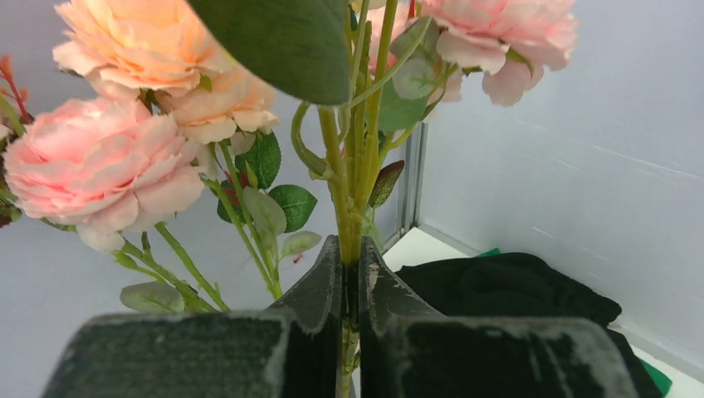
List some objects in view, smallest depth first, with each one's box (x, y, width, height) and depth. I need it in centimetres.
- green cloth: [640, 359, 32, 37], 41.8 cm
- black cloth: [397, 253, 265, 145], 45.9 cm

